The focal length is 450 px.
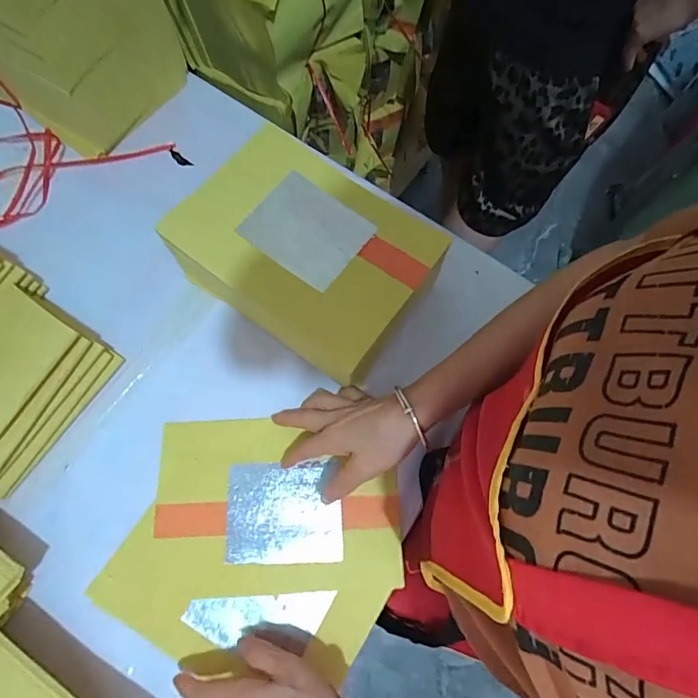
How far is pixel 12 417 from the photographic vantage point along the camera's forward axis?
385 millimetres

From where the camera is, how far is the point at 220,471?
43.6 cm

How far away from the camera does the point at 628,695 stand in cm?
14.3

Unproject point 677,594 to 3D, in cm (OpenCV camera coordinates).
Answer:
(10.0, 7.5, 13.6)

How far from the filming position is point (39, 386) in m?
0.40

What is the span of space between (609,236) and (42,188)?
1540 millimetres

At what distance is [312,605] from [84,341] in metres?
0.32

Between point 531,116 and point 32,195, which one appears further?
point 531,116

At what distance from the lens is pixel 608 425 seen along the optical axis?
0.18 metres

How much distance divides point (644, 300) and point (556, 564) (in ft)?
0.38

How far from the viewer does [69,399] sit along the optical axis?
42.7 centimetres

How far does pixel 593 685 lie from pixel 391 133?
4.122 ft

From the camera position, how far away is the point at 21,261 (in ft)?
1.62

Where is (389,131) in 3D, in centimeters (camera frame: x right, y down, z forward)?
(10.7, -57.9, 119.1)

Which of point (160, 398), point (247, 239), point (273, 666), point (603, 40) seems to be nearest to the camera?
point (273, 666)

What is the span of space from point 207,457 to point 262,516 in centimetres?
8.0

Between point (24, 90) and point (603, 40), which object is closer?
point (24, 90)

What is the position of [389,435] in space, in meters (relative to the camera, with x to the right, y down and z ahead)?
(0.031, 0.067, 0.344)

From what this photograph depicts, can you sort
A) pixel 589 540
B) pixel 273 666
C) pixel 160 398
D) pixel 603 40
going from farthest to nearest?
pixel 603 40, pixel 160 398, pixel 273 666, pixel 589 540

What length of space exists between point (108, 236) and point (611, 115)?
2.469ft

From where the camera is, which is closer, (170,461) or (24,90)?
(170,461)

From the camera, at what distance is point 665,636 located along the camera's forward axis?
0.429 feet

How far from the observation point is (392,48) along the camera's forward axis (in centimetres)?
99.2
